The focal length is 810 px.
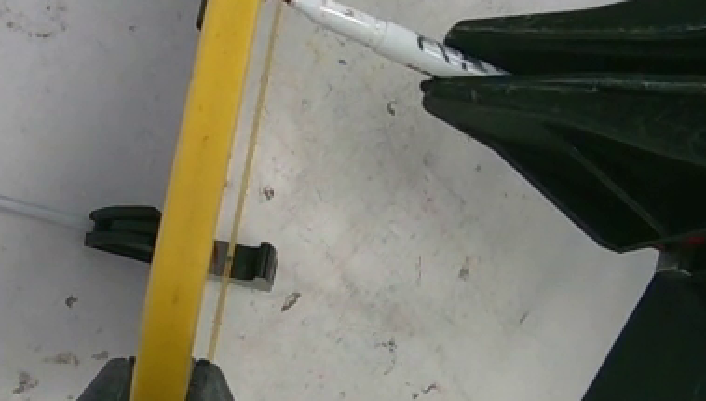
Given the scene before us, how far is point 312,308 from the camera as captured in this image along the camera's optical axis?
333 mm

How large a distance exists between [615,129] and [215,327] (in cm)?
15.5

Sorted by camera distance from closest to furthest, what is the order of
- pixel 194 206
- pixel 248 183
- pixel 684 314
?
pixel 194 206 → pixel 248 183 → pixel 684 314

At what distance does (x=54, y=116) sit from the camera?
277 mm

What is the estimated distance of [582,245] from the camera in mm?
437

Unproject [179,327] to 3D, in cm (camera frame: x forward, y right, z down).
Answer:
(9.7, -2.1, 1.6)

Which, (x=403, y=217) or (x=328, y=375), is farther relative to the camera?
(x=403, y=217)

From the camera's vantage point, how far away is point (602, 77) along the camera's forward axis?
23.3 cm

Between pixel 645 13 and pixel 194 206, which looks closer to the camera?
pixel 194 206

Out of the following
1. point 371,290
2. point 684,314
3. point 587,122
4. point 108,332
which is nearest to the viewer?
point 587,122

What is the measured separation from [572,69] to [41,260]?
0.18 metres

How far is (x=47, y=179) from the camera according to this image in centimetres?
27.2

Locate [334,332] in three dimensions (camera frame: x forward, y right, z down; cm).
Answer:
(33.8, -0.8, 5.5)

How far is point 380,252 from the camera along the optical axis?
0.36m

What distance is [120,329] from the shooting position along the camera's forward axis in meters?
0.28

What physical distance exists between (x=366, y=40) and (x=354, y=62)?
117 millimetres

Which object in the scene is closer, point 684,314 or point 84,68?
point 84,68

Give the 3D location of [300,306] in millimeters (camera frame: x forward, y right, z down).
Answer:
(329, -22, 43)

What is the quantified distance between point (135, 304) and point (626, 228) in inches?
6.46

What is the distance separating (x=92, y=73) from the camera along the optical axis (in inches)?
11.35

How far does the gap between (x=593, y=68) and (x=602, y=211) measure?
45 millimetres

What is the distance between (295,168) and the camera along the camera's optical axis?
0.34 m

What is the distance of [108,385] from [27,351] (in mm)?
158
